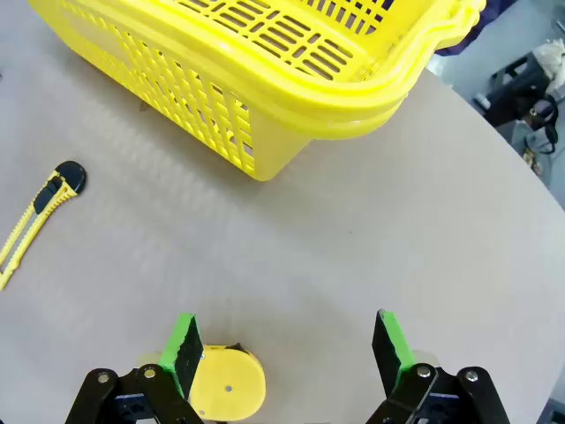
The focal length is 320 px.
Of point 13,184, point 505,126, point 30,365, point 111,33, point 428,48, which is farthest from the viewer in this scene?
point 505,126

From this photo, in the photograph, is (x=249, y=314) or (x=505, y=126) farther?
(x=505, y=126)

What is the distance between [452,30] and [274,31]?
257 mm

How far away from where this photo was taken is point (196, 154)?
26.3 cm

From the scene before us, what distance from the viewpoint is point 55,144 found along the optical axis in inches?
9.68

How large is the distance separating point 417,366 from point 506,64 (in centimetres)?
245.4

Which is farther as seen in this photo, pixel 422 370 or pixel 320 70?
pixel 320 70

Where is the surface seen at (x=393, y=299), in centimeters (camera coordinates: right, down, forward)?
(9.6, 6.9, 26.2)

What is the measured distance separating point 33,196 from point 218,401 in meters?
0.24

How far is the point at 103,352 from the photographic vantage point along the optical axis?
220mm

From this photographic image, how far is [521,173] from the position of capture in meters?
0.31

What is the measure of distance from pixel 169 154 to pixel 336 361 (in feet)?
0.74

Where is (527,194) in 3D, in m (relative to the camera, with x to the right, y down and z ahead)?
(0.298, -0.030, 0.310)

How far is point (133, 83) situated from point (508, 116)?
1.76 meters

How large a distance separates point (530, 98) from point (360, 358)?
1.74m

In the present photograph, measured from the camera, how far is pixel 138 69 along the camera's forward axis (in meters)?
0.17

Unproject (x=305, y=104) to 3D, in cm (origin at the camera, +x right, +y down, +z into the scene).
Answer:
(0.5, -2.8, 7.4)

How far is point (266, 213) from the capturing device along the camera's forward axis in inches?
10.29

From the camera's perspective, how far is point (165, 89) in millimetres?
176

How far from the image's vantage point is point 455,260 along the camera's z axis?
0.28 metres

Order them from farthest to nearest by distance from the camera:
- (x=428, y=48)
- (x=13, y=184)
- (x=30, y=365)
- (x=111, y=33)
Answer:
(x=13, y=184)
(x=30, y=365)
(x=111, y=33)
(x=428, y=48)

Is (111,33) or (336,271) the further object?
(336,271)

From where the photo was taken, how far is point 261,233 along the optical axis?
25.8 cm
